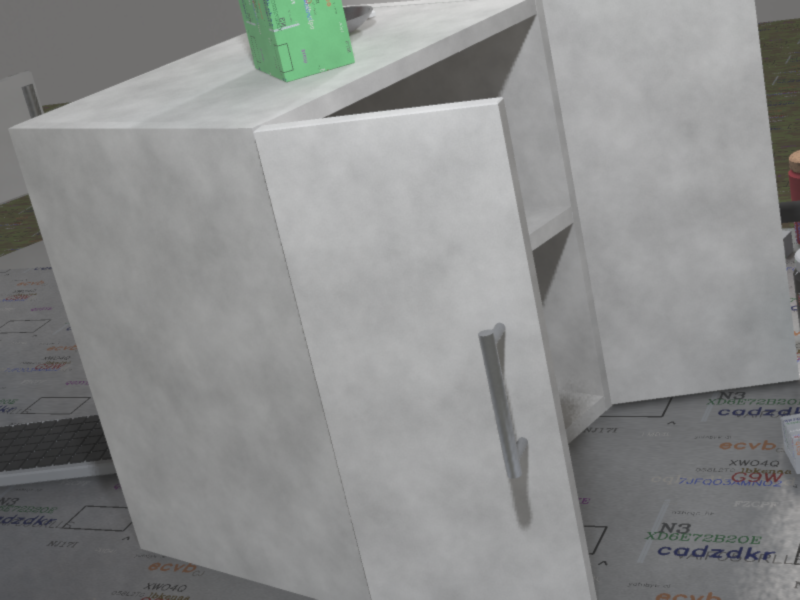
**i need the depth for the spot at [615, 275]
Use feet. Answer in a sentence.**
The spot at [615, 275] sits 4 feet from the camera.

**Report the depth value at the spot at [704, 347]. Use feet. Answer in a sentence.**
In camera coordinates, the spot at [704, 347] has a depth of 5 feet.

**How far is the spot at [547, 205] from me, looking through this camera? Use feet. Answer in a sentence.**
The spot at [547, 205] appears at a camera distance of 4 feet.

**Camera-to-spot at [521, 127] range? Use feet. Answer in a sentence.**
From where the picture was taken, the spot at [521, 127] is about 4 feet away.

